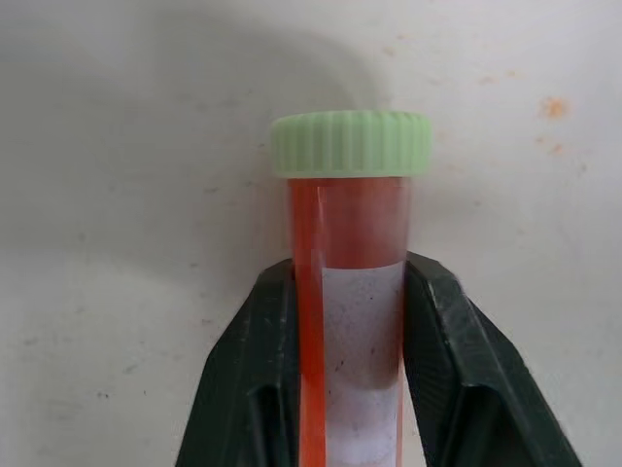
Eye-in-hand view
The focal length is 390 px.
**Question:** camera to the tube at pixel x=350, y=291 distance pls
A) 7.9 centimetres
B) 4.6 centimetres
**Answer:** A

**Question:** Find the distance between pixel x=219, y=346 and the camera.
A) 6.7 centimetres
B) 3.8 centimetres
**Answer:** A

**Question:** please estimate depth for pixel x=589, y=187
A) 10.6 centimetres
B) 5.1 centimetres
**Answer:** A

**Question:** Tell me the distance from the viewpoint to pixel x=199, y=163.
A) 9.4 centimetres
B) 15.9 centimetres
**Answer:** A

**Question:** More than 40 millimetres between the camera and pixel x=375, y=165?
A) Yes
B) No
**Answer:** A

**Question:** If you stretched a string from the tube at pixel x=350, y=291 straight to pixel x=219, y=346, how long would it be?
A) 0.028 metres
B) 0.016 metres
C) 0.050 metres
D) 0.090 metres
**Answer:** A

